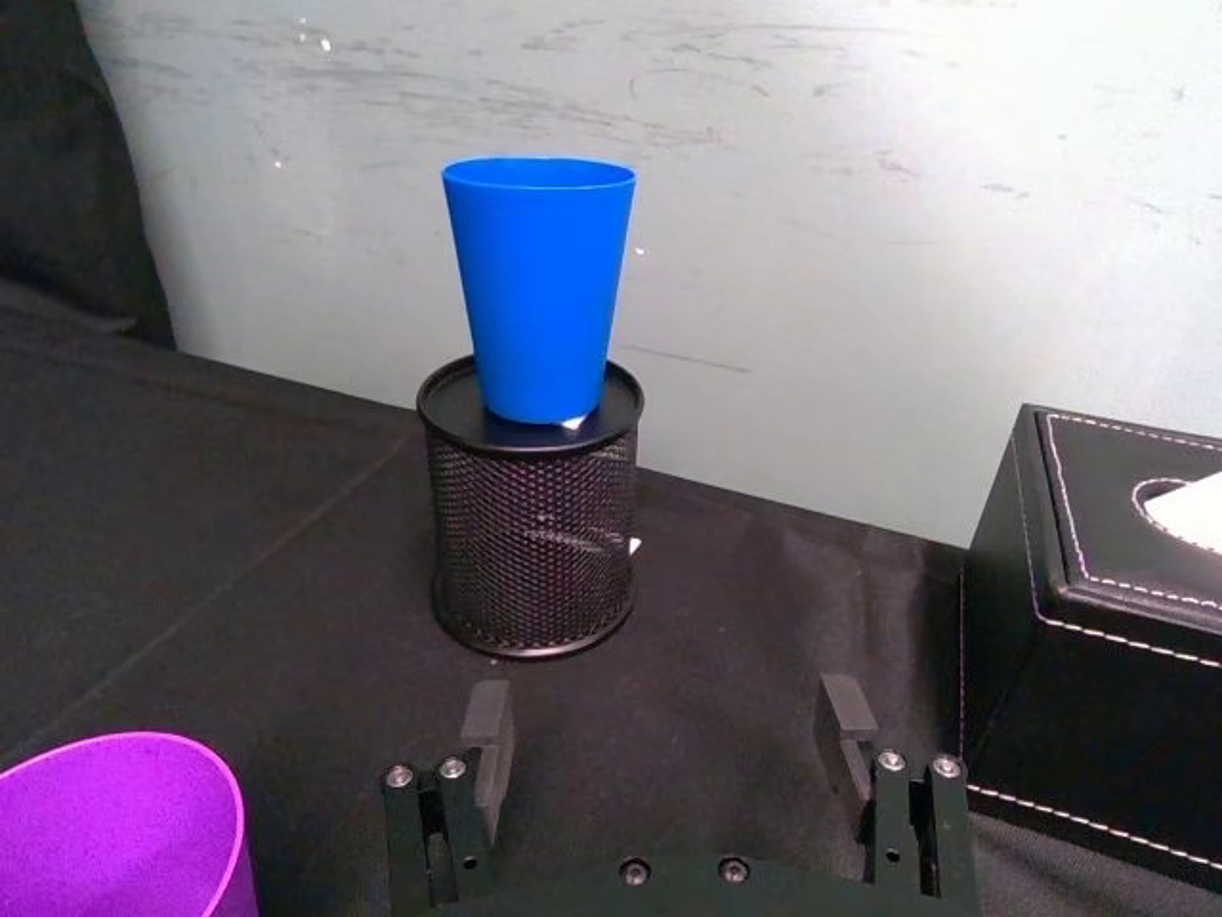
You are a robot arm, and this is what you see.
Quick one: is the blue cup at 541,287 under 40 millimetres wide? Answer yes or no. no
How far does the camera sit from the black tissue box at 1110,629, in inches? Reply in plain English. The black tissue box at 1110,629 sits 7.9 inches from the camera.
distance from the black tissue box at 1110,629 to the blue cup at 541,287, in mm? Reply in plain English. The blue cup at 541,287 lies at a distance from the black tissue box at 1110,629 of about 187 millimetres.
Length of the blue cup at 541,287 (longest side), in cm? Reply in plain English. In real life, the blue cup at 541,287 is about 9.7 centimetres long.
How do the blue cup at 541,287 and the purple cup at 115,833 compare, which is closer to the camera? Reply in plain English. Between the blue cup at 541,287 and the purple cup at 115,833, the one that comes first in depth is the purple cup.
